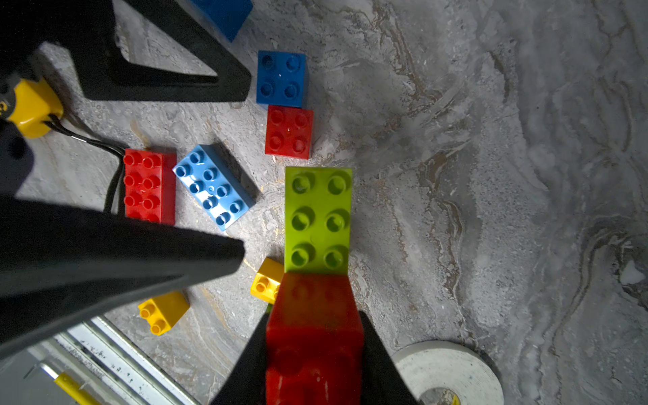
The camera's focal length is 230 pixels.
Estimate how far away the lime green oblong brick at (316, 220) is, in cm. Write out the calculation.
Actual size ≈ 3.2 cm
Edge pixels: (285, 220), (350, 221)
Size in the image = √((350 - 285)² + (221 - 220)²) = 65 px
Distance from the camera = focal length · actual size / size in the image = 230 · 3.2 / 65 = 11.3 cm
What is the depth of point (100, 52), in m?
0.097
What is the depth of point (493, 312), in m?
0.213
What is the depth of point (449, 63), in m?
0.179
